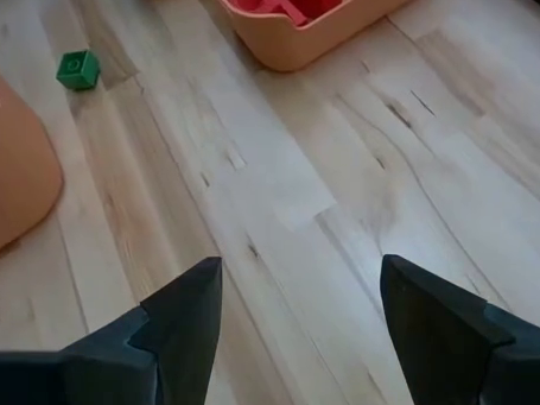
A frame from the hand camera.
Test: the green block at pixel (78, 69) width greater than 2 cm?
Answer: yep
